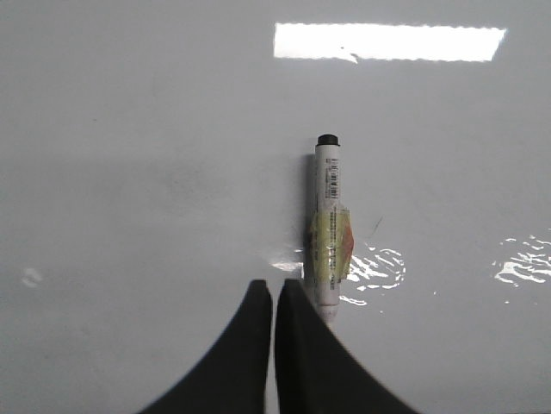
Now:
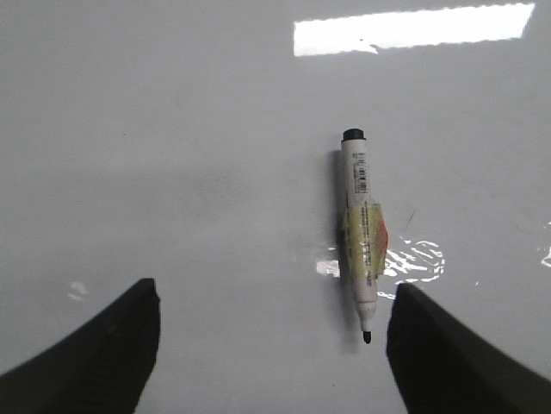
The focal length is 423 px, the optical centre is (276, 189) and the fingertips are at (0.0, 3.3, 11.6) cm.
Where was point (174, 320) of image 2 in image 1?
[132, 314]
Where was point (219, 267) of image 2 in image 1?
[183, 263]
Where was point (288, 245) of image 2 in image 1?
[256, 244]
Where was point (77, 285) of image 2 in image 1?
[31, 271]
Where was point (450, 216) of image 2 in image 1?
[414, 227]
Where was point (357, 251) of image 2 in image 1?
[323, 255]
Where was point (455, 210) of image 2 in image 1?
[420, 221]
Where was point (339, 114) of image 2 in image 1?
[315, 119]
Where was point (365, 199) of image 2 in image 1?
[334, 204]
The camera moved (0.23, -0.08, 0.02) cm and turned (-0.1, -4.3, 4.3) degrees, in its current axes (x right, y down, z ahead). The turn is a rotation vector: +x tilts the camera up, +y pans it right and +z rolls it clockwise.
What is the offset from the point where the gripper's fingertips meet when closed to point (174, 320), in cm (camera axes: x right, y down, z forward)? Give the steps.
Match in image 1: (132, 314)
Lens distortion: small
Without the rotation = (132, 314) rotated by (0.1, 4.3, -4.3) degrees = (176, 320)
Parallax in x = 176 − 174 = 2 px, too small to triangulate
Depth ≈ 27.6 cm
Right of the camera ≈ -6.6 cm
Down from the camera ≈ 8.4 cm
From the fingertips = (right, down, depth) − fingertips = (-6.6, 8.4, 27.6) − (0.0, 3.3, 11.6) = (-6.6, 5.1, 16.0) cm
Between the fingers? no
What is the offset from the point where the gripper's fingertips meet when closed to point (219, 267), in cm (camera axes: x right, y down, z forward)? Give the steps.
Match in image 1: (183, 263)
Lens distortion: small
Without the rotation = (183, 263) rotated by (0.1, 4.3, -4.3) degrees = (221, 267)
Parallax in x = 221 − 219 = 2 px, too small to triangulate
Depth ≈ 28.0 cm
Right of the camera = (x − centre x) × depth / focal length = (219 − 276) × 28.0 / 423 = -3.8 cm
Down from the camera = (y − centre y) × depth / focal length = (267 − 189) × 28.0 / 423 = 5.2 cm
From the fingertips = (right, down, depth) − fingertips = (-3.8, 5.2, 28.0) − (0.0, 3.3, 11.6) = (-3.8, 1.9, 16.4) cm
Between the fingers? no
